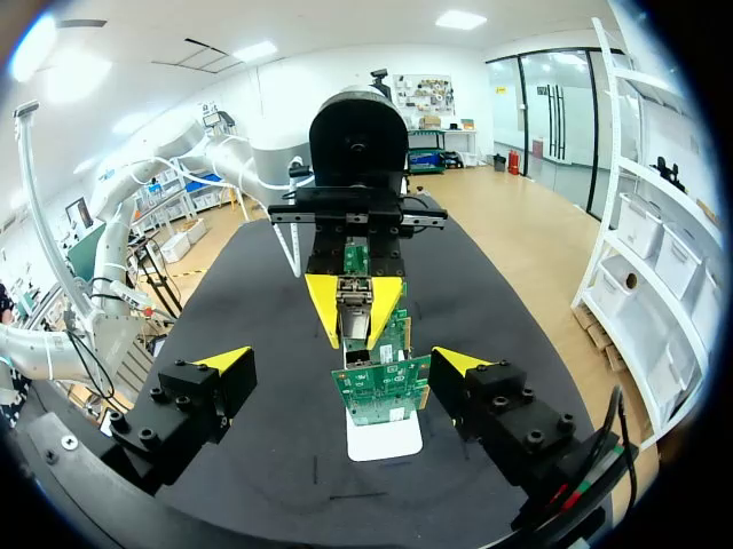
Which is the more faraway one, the point at (210, 355) or the point at (533, 256)?
=> The point at (533, 256) is the farther one.
Which is the more faraway one, the point at (479, 357) or the point at (439, 68)?
=> The point at (439, 68) is the farther one.
Which is the more faraway one, the point at (204, 201) or the point at (467, 447)?
=> The point at (204, 201) is the farther one.
Could you work out the distance between the point at (479, 357) and the point at (439, 68)? Answer in centimeters.
=> It comes to 484.3 centimetres.
